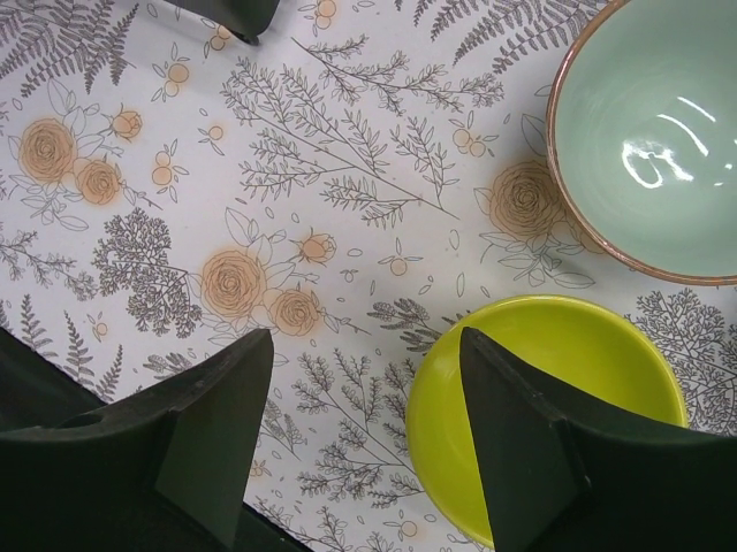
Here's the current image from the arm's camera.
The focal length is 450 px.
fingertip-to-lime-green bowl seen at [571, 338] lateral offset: 9.7 cm to the right
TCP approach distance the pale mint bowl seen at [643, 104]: 11.7 cm
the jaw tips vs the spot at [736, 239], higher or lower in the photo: lower
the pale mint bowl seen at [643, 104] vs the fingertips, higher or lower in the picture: higher
